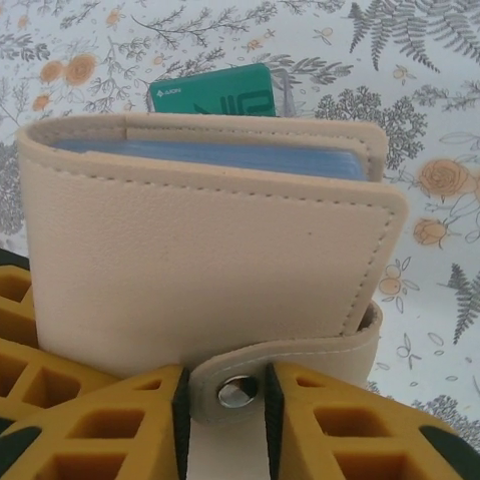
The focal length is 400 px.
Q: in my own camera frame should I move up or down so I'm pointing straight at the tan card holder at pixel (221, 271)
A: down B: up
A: B
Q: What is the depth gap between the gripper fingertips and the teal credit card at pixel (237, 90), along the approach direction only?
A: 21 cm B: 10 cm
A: A
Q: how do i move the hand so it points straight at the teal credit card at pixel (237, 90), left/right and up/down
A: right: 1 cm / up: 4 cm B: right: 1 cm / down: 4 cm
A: A
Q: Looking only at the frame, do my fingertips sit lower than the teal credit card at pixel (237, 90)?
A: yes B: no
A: A
